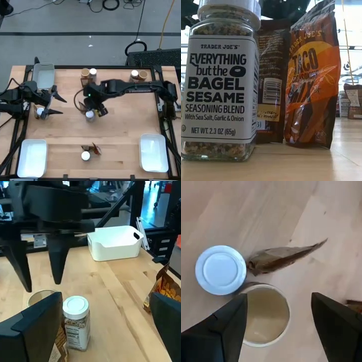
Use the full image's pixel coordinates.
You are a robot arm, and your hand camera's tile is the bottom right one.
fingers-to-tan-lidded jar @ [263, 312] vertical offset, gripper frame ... down: 1.3 inches
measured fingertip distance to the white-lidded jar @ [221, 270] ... 2.4 inches
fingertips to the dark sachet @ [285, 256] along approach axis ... 2.4 inches
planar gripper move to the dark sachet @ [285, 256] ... right: 0.4 inches, then up: 0.5 inches
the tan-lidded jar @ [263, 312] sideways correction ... left: 0.4 inches
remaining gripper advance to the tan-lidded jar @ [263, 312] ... 1.3 inches
